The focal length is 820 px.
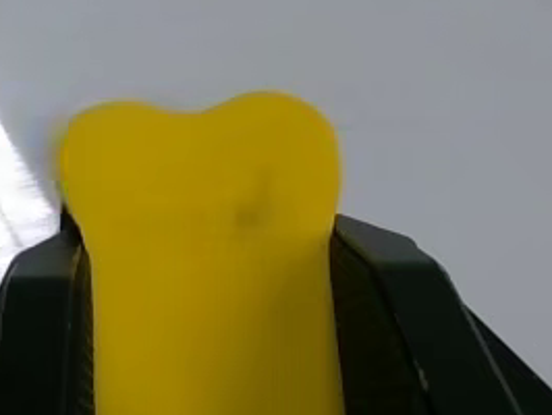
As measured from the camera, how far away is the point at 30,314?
0.07 m

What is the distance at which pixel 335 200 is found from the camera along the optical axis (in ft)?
0.34

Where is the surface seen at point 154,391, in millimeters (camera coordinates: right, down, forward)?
(-13, 20, 89)

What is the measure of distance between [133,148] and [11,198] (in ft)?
0.06

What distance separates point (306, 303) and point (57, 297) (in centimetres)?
3.0

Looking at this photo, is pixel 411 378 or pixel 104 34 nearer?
pixel 411 378

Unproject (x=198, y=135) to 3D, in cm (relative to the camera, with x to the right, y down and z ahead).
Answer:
(-1.0, -0.9, 10.5)

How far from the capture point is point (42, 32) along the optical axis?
0.381 ft

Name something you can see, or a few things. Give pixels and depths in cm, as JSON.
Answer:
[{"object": "small yellow eraser block", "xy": [202, 370], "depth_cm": 9.0}]

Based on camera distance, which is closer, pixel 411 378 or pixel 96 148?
pixel 411 378

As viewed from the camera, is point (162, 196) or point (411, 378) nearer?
point (411, 378)

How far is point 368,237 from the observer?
0.10 m

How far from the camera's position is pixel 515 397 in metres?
0.07

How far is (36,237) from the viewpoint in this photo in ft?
0.35

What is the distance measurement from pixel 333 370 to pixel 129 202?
3.1cm

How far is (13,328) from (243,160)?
0.04 metres

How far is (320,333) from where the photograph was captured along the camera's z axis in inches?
3.69

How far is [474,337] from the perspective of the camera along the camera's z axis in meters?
0.08
